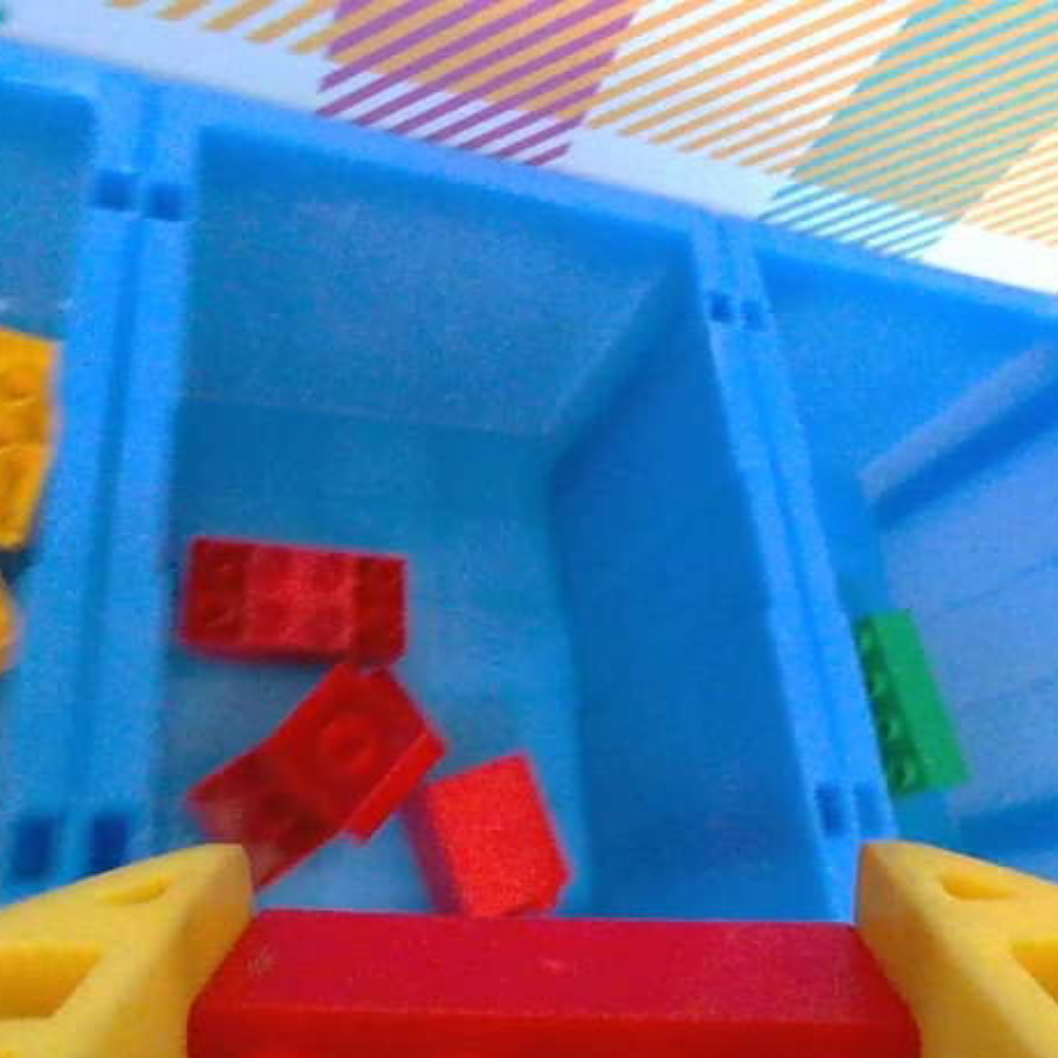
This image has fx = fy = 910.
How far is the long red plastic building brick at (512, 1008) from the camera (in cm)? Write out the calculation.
True size ≈ 6.0 cm
Opposite edges: (194, 1008), (904, 1008)
Size in the image = 904 − 194 = 710 px
Depth = focal length × true size / size in the image = 910 × 6.0 / 710 = 7.7 cm
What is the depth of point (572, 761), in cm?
29.4
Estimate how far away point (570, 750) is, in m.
0.29
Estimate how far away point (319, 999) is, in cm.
7.4
